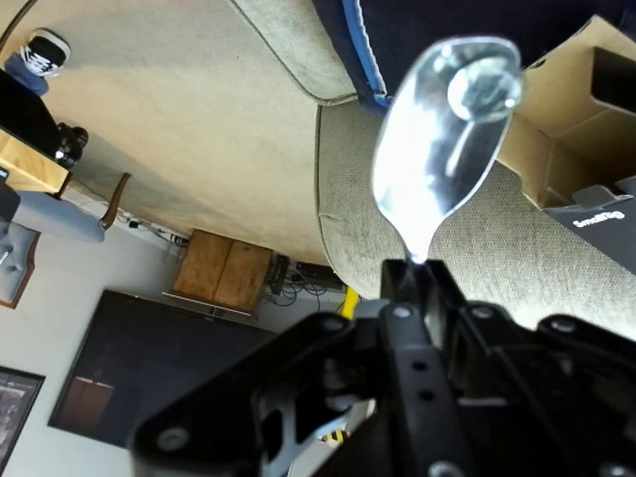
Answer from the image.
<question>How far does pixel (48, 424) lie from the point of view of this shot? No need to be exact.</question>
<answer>3.0 meters</answer>
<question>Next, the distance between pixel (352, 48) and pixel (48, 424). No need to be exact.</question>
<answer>3.4 meters</answer>
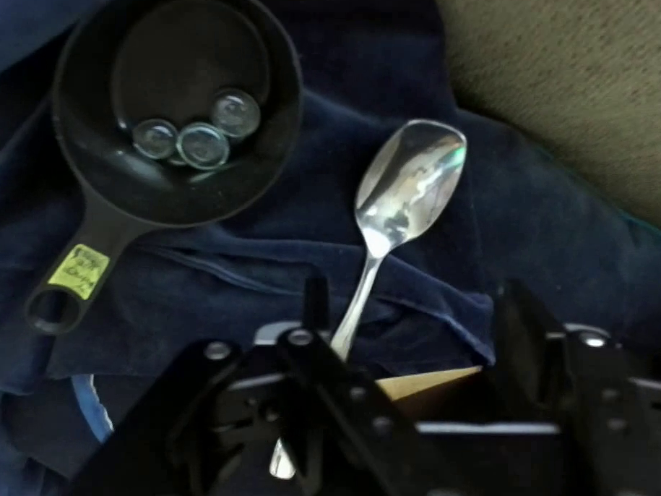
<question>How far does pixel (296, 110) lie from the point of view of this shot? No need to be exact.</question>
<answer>0.2 meters</answer>
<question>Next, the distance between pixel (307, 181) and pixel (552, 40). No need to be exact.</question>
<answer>0.1 meters</answer>
